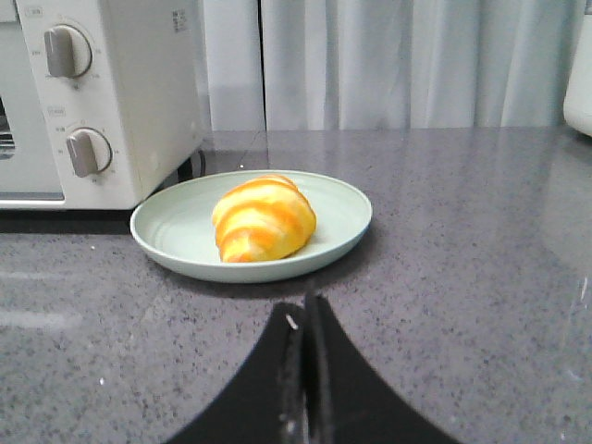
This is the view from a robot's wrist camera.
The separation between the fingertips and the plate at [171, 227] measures 0.301 metres.
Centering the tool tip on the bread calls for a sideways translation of 0.026 metres to the left.
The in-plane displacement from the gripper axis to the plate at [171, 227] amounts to 0.111 metres to the left and 0.081 metres down.
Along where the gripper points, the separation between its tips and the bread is 0.210 metres.
